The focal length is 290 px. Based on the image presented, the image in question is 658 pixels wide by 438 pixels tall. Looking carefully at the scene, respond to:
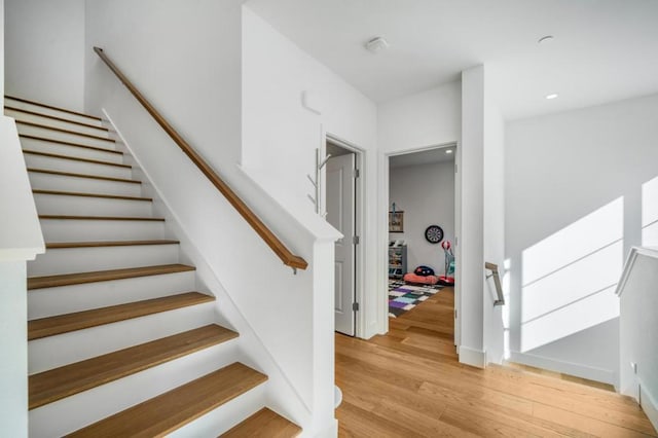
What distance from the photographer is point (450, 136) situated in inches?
118

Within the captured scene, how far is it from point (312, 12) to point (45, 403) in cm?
253

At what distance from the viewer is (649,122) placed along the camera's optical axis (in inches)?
125

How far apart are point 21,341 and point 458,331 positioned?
10.5 feet

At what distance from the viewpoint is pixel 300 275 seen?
5.15 feet

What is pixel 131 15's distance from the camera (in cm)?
283

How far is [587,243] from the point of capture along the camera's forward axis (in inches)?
138

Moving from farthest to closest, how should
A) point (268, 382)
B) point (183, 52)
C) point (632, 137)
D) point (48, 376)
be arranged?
point (632, 137) → point (183, 52) → point (268, 382) → point (48, 376)

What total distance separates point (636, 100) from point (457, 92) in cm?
218

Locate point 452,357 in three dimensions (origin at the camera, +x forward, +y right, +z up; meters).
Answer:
(2.79, 1.20, -1.34)

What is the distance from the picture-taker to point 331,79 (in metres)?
2.80

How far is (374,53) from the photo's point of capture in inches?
97.9

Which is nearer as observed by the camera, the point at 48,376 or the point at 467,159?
the point at 48,376

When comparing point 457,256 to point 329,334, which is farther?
point 457,256

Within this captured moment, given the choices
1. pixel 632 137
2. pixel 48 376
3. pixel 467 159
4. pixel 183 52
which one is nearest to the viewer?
pixel 48 376

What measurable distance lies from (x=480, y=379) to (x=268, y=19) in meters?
3.24

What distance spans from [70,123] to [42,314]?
2.38m

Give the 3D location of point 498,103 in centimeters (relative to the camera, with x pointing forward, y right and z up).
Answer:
(337, 198, 135)

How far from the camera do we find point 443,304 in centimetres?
475

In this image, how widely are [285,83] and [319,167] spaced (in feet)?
2.33

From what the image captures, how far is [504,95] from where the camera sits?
10.6 ft

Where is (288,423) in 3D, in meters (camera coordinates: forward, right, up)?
(1.56, -0.22, -1.11)

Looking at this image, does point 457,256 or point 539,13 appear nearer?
point 539,13
